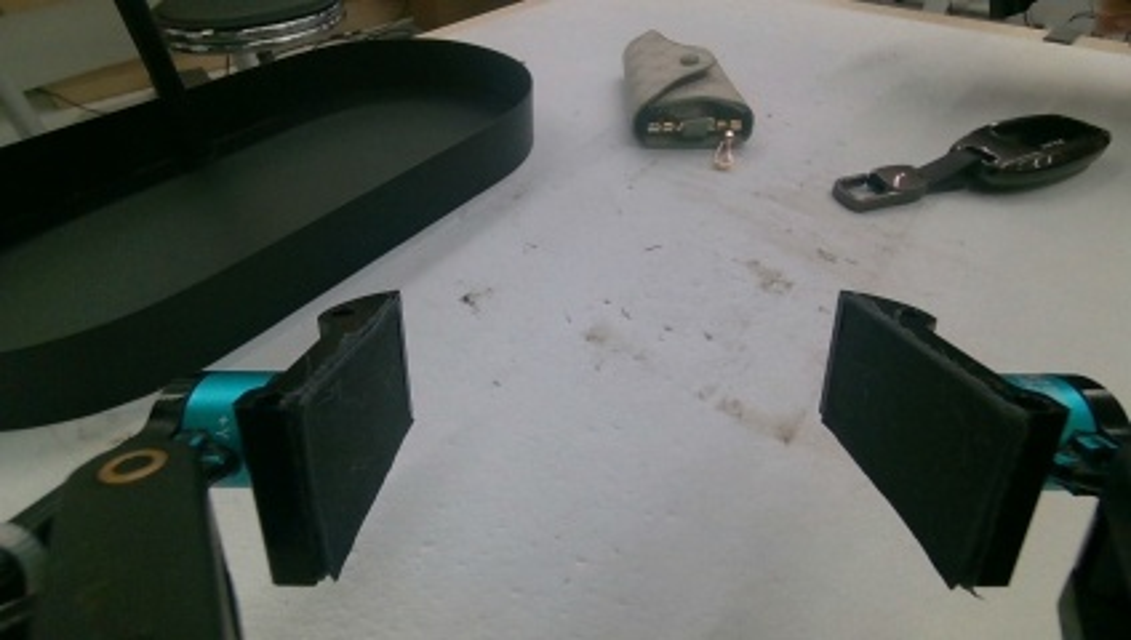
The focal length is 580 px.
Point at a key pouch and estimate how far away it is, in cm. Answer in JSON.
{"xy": [689, 108], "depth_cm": 29.4}
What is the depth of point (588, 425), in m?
0.170
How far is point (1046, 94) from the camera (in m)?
0.362
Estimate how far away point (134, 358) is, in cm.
17.5
